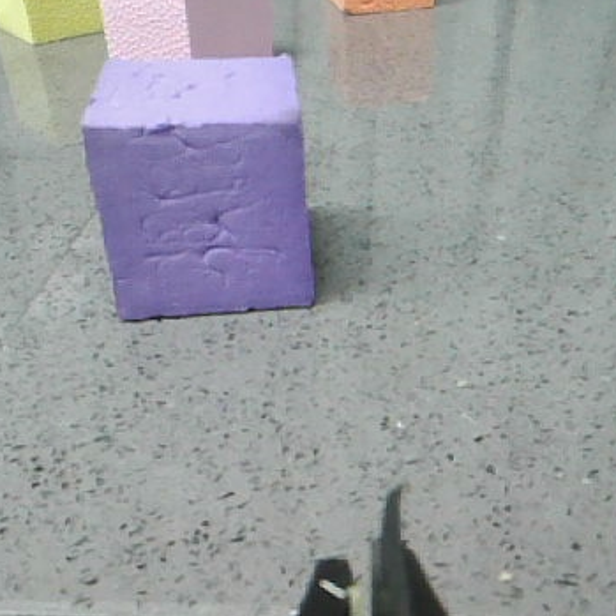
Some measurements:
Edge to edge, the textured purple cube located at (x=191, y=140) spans 5.7 centimetres.
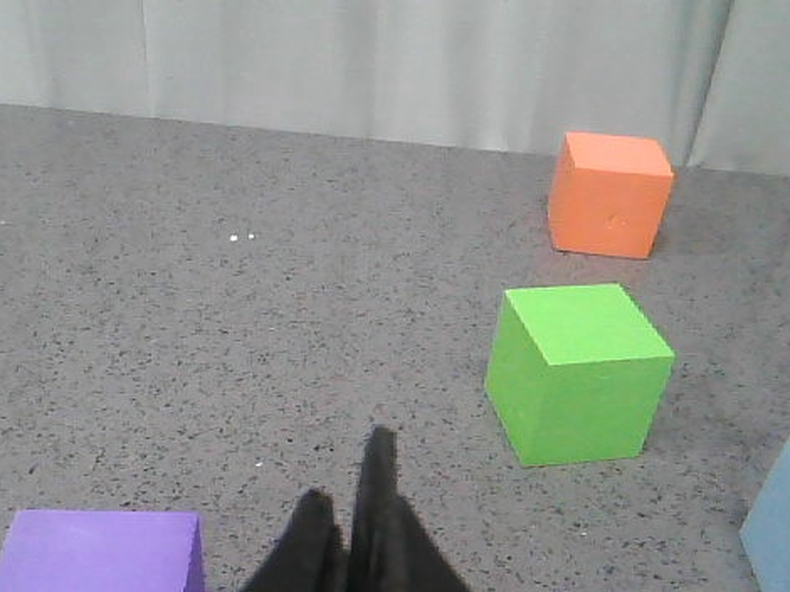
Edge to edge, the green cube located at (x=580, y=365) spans 9.1 centimetres.
